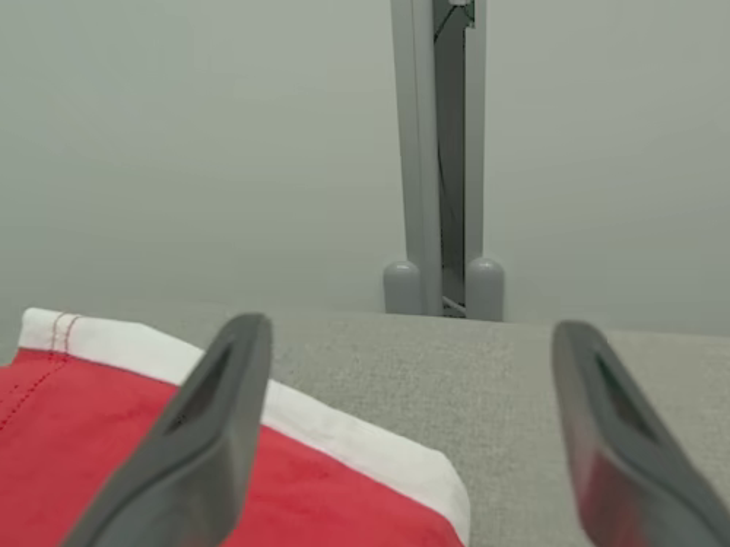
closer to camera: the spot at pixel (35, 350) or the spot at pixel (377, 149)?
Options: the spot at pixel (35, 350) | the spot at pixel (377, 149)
the spot at pixel (35, 350)

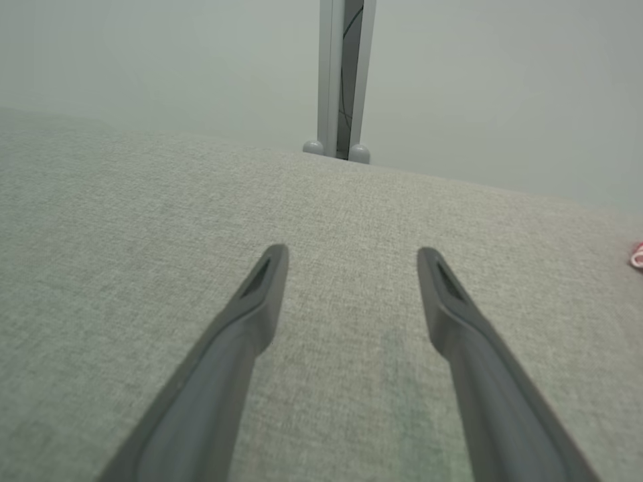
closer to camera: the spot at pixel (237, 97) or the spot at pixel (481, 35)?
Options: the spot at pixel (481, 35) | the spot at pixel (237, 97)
the spot at pixel (481, 35)

